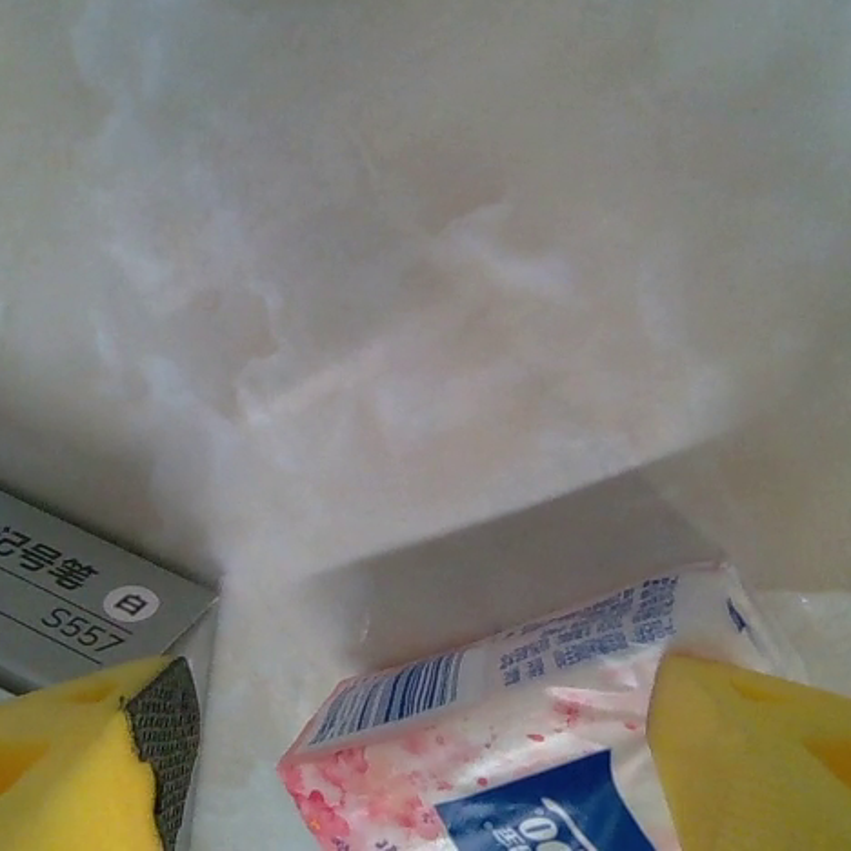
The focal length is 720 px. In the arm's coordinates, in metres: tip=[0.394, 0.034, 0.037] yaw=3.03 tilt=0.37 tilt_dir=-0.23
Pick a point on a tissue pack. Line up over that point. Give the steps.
Tissue pack: pixel (511, 733)
Spot straight below the gripper: (487, 574)
Gap right in the picture: about 0.010 m
Gap up in the picture: about -0.008 m
Picture right, in the arm's axes = (cos(yaw), sin(yaw)) = (cos(3.03), sin(3.03)) = (-0.994, 0.111)
Picture up, in the arm's axes = (-sin(yaw), cos(yaw)) = (-0.111, -0.994)
Move = gap right * picture right + gap up * picture up = 0.010 * (-0.994, 0.111) + (-0.008) * (-0.111, -0.994) = (-0.009, 0.009) m
Goal = tip + move = (0.394, 0.034) + (-0.009, 0.009) = (0.385, 0.043) m
Distance to move = sqrt((-0.009)^2 + 0.009^2) = 0.013 m
Lined up already (within 0.02 m)? 0.013 < 0.02, so yes
